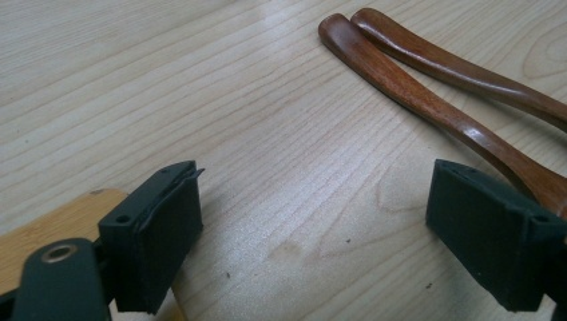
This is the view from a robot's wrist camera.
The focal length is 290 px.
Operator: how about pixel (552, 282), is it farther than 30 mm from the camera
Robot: Yes
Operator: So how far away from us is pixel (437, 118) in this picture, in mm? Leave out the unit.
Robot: 113
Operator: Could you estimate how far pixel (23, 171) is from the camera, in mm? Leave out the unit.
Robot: 111
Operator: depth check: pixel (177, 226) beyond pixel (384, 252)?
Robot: No
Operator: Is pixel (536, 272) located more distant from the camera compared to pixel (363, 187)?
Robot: No
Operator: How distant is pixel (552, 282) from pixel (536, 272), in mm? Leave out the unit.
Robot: 3
